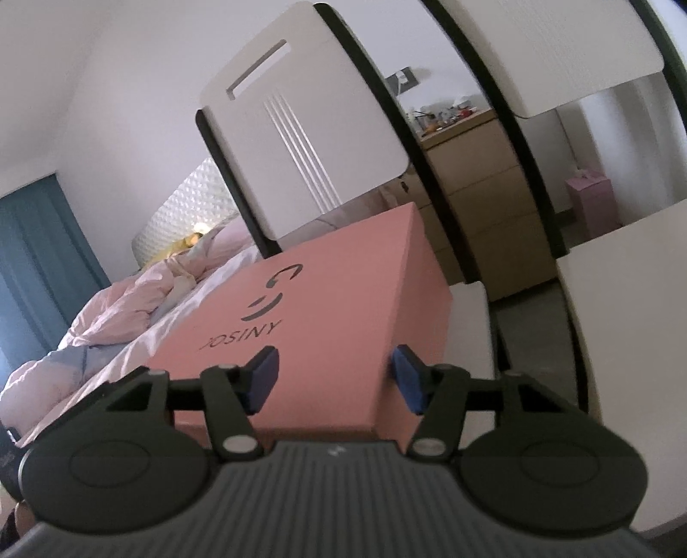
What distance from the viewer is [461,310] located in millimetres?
396

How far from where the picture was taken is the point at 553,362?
24.82 inches

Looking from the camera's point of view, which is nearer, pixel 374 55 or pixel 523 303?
pixel 523 303

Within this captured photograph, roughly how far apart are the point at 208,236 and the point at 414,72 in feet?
3.565

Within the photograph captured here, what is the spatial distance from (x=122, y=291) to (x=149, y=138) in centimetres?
113.1

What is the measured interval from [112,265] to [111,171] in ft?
3.130

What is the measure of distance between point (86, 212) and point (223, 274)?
2798 mm

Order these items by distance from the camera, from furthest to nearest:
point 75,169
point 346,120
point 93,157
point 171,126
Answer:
point 75,169 > point 93,157 > point 171,126 > point 346,120

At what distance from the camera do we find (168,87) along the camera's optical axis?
4.767ft

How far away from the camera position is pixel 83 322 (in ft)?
3.416

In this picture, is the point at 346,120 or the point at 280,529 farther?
the point at 346,120

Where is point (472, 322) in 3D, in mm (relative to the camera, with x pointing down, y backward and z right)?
(55, -364, 169)

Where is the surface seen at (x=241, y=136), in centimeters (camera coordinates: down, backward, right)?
(-24.9, -51.4, -16.4)

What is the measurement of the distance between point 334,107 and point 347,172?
10.2 cm

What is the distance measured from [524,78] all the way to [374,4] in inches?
43.47

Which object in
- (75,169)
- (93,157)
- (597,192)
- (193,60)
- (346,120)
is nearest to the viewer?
(346,120)

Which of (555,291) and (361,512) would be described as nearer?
(361,512)

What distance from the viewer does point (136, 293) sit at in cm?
84.2

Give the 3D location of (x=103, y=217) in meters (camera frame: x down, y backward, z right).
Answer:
(-0.519, -2.227, -2.005)

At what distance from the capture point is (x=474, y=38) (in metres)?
0.298

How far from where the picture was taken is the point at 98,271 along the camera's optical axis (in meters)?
2.544

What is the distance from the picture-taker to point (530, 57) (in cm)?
27.7

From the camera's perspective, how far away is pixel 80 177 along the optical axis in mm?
2152
